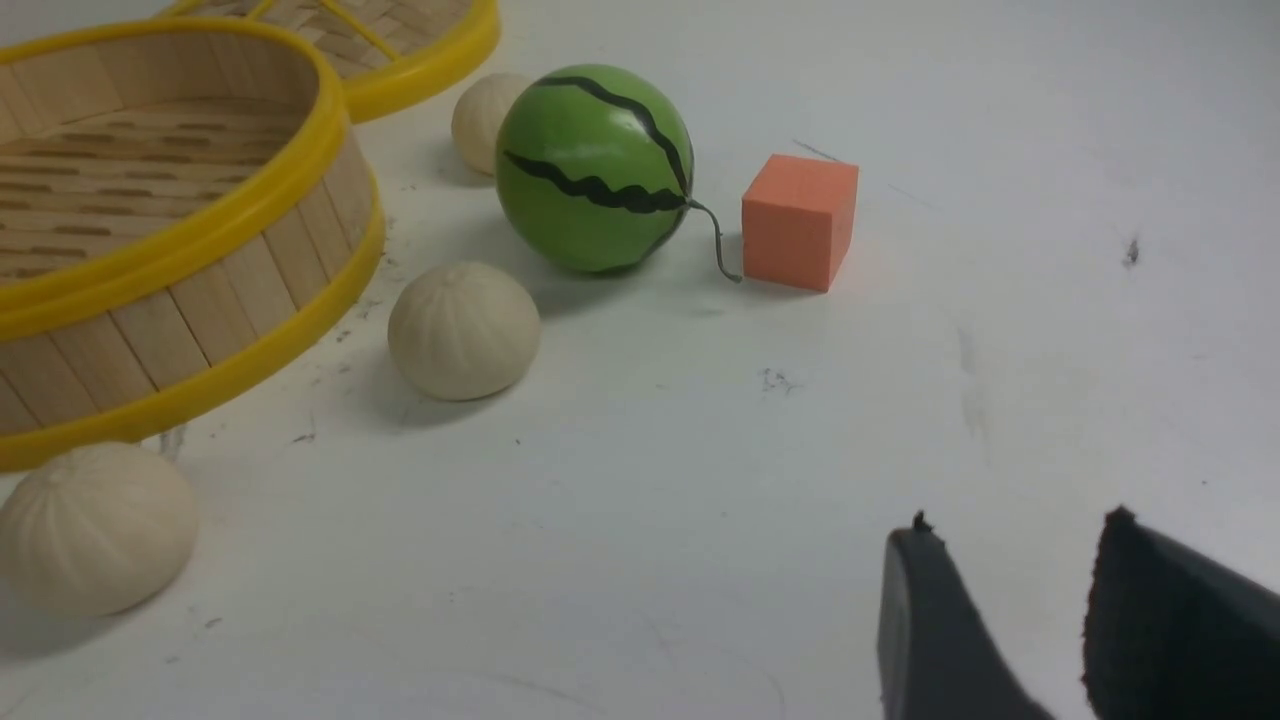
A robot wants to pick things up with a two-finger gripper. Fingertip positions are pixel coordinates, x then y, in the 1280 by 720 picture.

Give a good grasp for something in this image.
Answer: [[730, 231], [874, 258]]

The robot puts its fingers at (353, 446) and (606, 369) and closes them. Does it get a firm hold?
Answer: No

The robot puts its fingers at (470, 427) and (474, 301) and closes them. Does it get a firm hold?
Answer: Yes

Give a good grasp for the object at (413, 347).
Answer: [[348, 378], [587, 320]]

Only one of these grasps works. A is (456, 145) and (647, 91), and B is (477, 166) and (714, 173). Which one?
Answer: B

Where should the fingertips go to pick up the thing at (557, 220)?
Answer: [[488, 197], [696, 137]]

